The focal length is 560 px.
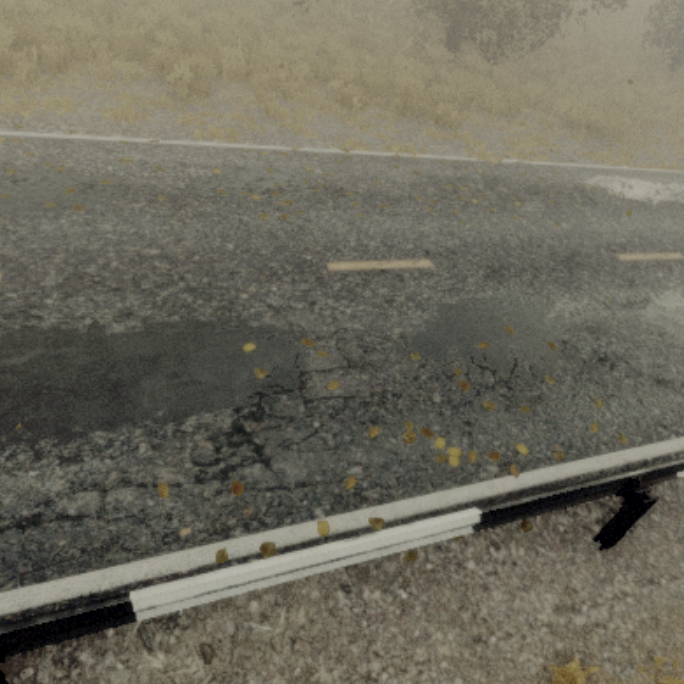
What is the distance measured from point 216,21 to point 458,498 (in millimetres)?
13495

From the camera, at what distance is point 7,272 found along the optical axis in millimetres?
6607

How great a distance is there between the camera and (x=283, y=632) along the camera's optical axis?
4.22 metres

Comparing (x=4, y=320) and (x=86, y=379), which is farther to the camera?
(x=4, y=320)

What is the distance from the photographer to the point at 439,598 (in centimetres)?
456

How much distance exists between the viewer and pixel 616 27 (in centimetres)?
2580

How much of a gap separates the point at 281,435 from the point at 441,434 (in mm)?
1650

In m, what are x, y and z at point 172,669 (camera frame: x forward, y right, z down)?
(3.94, -1.21, 2.37)

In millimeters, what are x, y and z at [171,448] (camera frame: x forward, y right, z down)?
(5193, -1505, 986)

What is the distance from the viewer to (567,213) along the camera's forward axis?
1019 cm

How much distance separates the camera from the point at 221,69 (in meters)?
13.0

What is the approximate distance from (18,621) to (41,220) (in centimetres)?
540

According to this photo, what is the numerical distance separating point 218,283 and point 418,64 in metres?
11.2

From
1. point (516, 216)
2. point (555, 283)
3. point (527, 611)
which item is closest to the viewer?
point (527, 611)

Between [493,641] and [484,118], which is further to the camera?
[484,118]

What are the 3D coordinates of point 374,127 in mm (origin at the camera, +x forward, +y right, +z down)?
(12143, 754, -4258)

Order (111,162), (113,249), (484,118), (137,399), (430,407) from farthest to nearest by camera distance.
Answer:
1. (484,118)
2. (111,162)
3. (113,249)
4. (430,407)
5. (137,399)

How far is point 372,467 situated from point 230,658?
2068 millimetres

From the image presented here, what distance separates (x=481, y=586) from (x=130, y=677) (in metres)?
2.86

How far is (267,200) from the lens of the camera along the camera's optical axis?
8722 mm

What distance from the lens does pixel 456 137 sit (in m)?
12.6

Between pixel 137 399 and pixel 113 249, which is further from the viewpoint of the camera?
pixel 113 249

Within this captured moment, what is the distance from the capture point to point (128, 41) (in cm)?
1234
